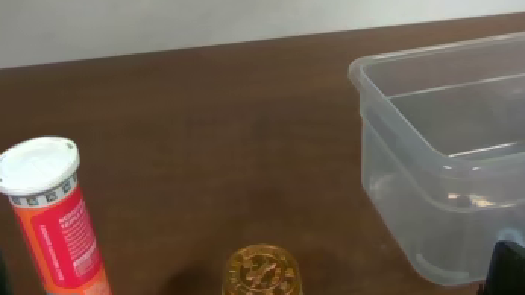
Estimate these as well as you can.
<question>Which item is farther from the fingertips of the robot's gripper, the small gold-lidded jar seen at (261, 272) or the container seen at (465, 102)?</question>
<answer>The container.</answer>
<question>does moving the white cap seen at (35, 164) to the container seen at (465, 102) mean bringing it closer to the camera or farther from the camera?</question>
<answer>Farther.</answer>
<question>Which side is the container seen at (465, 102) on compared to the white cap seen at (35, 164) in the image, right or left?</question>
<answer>Right.</answer>
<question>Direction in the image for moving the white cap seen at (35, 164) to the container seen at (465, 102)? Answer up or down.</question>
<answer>Up.</answer>
